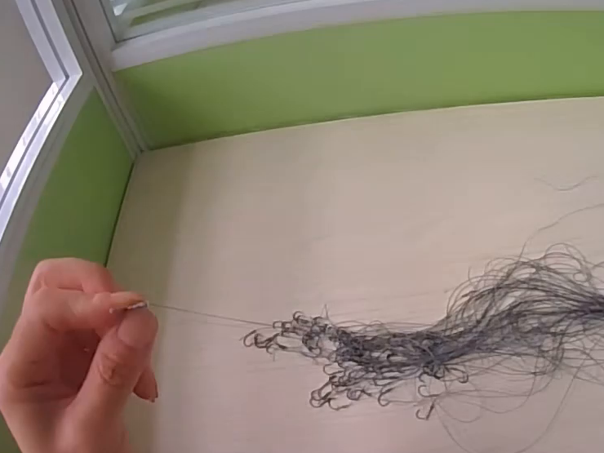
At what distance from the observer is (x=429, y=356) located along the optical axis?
0.38 metres

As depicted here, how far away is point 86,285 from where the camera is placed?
0.18 m

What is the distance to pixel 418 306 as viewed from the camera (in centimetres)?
40.7

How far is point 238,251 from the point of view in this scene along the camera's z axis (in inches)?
18.81

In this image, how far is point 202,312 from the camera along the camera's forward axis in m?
0.45

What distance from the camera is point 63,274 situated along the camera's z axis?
0.614 ft

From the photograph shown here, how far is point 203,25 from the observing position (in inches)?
20.51

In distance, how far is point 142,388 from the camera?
0.20m

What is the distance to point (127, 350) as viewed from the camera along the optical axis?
0.17m

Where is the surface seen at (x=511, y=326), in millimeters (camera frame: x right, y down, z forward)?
(167, 82, 376)
